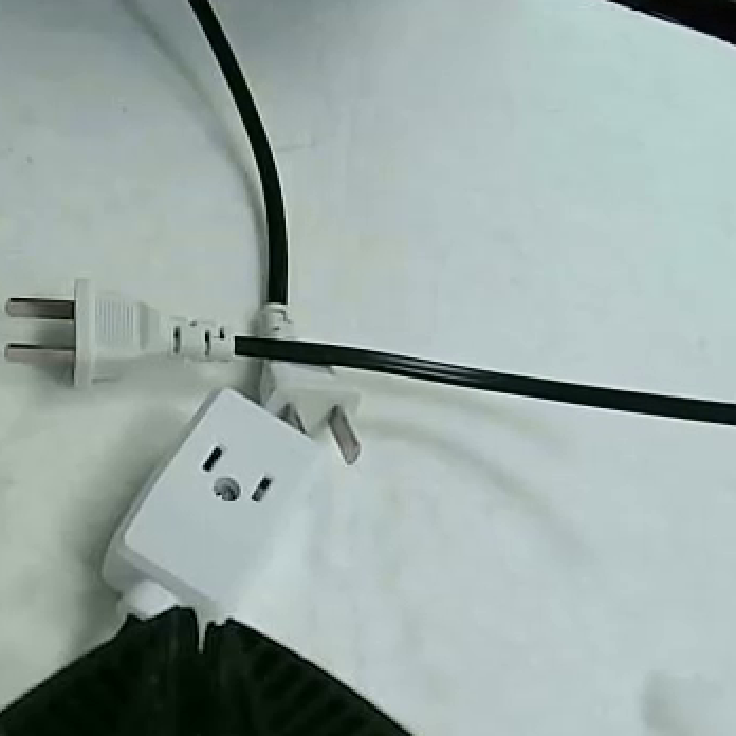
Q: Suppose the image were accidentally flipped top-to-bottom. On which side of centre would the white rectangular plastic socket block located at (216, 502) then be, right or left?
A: left
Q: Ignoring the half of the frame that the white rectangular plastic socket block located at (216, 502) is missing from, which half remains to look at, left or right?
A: left
